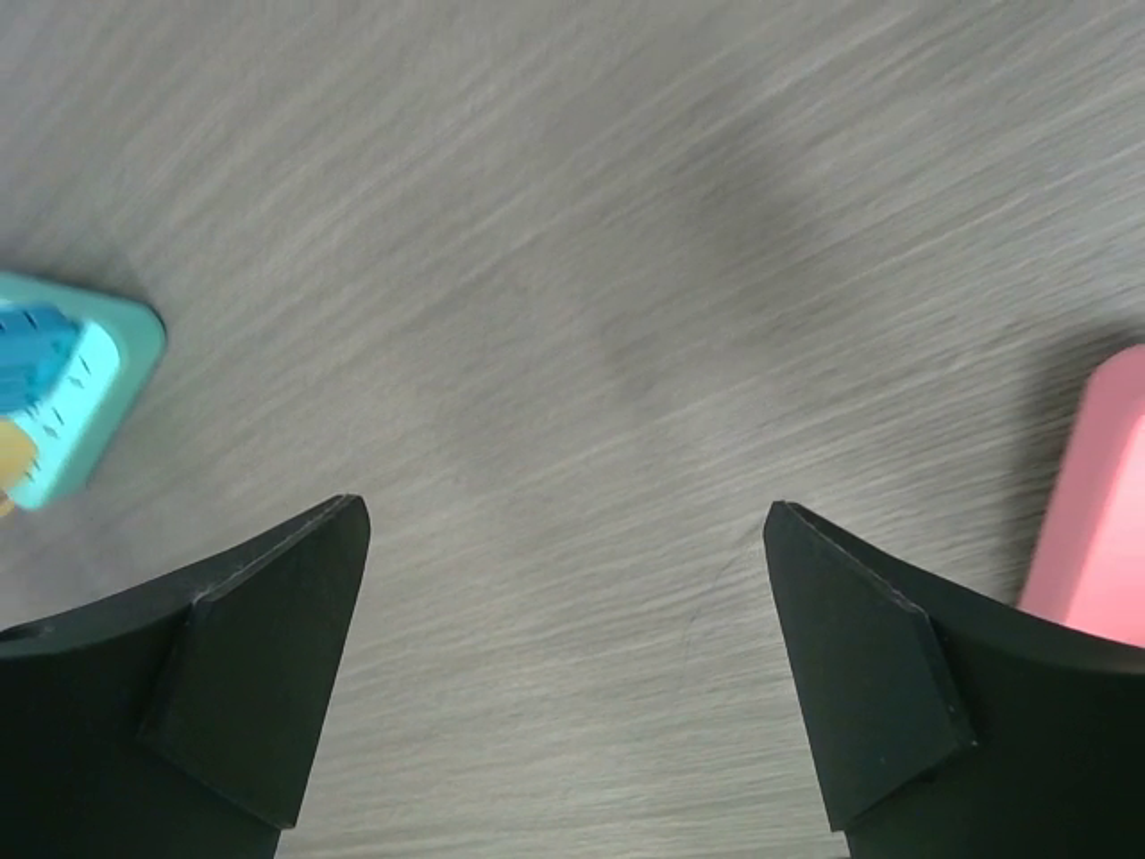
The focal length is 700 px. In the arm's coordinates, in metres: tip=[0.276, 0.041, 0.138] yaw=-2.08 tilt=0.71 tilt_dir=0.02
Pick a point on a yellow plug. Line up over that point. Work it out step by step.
Yellow plug: at (18, 448)
Where the gripper would land: (701, 396)
Offset right in the picture ≈ -0.349 m
Offset up in the picture ≈ -0.054 m
Picture right, in the arm's axes = (cos(yaw), sin(yaw)) = (cos(-2.08), sin(-2.08)) = (-0.487, -0.873)
Picture up, in the arm's axes = (-sin(yaw), cos(yaw)) = (0.873, -0.487)
Move = offset right · picture right + offset up · picture up = -0.349 · (-0.487, -0.873) + (-0.054) · (0.873, -0.487) = (0.123, 0.331) m
Target = tip + move = (0.276, 0.041) + (0.123, 0.331) = (0.399, 0.372) m
Length of the move = √(0.123² + 0.331²) = 0.353 m
Lined up before the move (within 0.02 m)? 0.353 ≥ 0.02, so no
